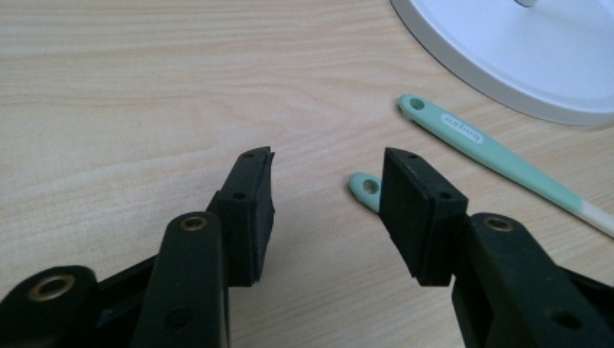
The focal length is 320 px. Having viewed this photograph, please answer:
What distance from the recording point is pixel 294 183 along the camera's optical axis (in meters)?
0.135

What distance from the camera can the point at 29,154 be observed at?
116mm

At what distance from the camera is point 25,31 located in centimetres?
13.9

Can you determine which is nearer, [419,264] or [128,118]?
[419,264]

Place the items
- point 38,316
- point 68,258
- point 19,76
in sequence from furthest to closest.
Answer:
point 19,76 > point 68,258 > point 38,316

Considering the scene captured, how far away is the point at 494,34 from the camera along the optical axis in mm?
202

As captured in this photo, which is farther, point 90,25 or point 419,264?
point 90,25

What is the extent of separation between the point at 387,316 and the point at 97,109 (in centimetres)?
14.4

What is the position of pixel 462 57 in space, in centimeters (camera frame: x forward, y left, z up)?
(18.3, -9.1, 6.8)

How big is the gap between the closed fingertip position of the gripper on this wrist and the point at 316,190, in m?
0.023

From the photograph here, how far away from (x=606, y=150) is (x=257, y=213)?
0.229 meters

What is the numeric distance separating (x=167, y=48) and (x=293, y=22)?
0.234ft

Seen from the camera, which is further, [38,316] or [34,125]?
[34,125]

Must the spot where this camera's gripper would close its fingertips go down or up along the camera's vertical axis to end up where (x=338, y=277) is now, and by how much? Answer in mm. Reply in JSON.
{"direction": "down", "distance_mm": 33}

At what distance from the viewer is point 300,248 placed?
0.123 metres

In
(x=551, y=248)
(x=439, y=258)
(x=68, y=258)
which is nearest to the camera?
(x=439, y=258)

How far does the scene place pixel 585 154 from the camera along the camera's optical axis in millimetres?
186

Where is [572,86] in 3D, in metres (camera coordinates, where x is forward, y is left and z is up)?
(0.196, -0.167, 0.055)

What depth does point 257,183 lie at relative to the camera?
83 millimetres

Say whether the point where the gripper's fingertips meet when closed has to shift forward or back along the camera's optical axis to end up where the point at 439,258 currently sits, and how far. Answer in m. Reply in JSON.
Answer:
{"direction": "back", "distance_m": 0.032}

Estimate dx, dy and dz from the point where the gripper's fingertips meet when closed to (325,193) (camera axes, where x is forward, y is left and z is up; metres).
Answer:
(0.023, 0.002, -0.001)

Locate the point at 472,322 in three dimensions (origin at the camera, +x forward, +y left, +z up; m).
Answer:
(0.069, -0.037, -0.033)

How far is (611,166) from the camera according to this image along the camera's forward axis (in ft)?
0.612

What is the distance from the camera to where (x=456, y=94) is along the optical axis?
0.602ft

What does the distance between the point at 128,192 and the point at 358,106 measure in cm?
11.2

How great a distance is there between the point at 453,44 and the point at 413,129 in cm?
6.5
